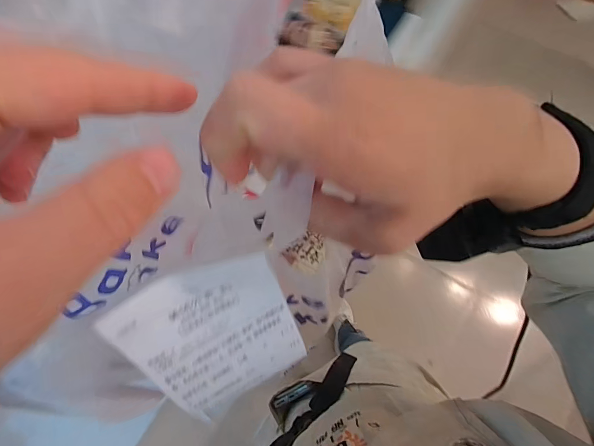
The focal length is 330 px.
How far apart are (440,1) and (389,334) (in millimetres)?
1506

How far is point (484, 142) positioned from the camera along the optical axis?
139 millimetres

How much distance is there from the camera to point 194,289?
15.8cm

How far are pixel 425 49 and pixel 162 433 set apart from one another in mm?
1973

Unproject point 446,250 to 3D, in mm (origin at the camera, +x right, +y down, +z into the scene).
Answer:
(91, 17, 201)

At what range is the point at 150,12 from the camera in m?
0.133

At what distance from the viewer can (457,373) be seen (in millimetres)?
1235

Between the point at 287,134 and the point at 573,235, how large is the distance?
7.74 inches

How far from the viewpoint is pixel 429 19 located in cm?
154.4

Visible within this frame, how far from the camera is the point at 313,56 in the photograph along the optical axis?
148 millimetres

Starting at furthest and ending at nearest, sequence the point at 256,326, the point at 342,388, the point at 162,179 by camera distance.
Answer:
the point at 342,388 > the point at 256,326 > the point at 162,179

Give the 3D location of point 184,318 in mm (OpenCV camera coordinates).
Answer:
(-55, 46, 161)

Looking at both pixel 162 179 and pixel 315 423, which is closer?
pixel 162 179

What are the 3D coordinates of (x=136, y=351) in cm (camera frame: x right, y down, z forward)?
(-7.5, 6.0, 15.4)

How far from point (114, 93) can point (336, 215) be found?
0.090m

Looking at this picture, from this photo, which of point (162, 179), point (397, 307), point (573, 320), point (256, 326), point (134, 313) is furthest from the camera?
point (397, 307)

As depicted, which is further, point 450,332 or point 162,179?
point 450,332

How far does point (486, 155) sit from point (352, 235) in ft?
0.212

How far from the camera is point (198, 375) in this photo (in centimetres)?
18.0

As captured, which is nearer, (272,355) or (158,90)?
(158,90)

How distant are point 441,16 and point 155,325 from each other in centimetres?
183.0

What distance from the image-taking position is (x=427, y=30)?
5.115 feet

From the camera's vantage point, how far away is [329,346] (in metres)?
1.266
